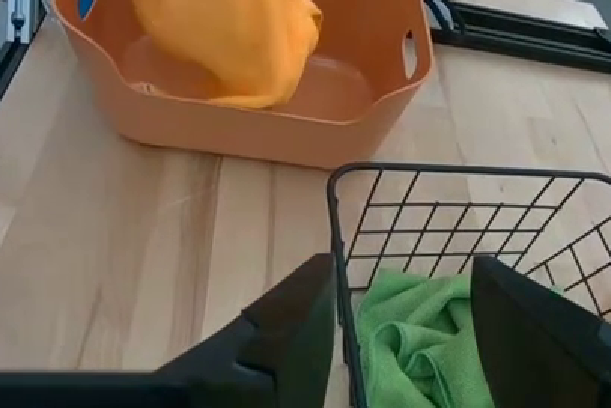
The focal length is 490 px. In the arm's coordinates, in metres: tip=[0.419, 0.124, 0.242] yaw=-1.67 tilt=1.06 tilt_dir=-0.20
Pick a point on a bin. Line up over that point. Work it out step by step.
Bin: at (372, 63)
Spot straight below the gripper: below the image
Error right in the image: about 0.041 m
Error up in the image: about 0.361 m
Image right, in the arm's axes = (cos(yaw), sin(yaw)) = (cos(-1.67), sin(-1.67)) = (-0.099, -0.995)
Image up, in the arm's axes = (-sin(yaw), cos(yaw)) = (0.995, -0.099)
Move = error right * image right + error up * image up = 0.041 * (-0.099, -0.995) + 0.361 * (0.995, -0.099) = (0.355, -0.077) m
Target = tip + move = (0.419, 0.124) + (0.355, -0.077) = (0.774, 0.047) m
Length of the move = sqrt(0.355^2 + (-0.077)^2) = 0.363 m
Lined up before the move (within 0.02 m)? 0.363 >= 0.02, so no
